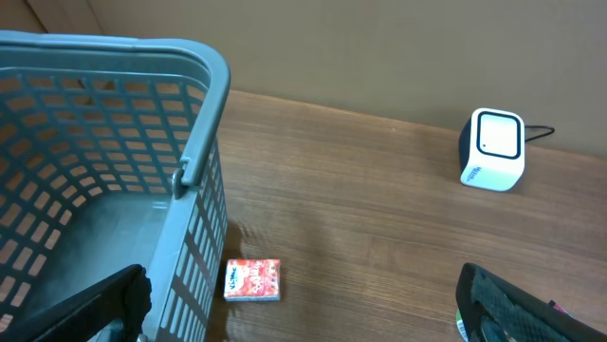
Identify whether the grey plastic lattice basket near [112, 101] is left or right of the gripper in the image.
Left.
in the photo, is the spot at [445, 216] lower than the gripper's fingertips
No.
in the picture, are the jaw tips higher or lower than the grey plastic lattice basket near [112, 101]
Lower.
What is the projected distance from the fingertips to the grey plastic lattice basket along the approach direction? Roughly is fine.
28 centimeters.
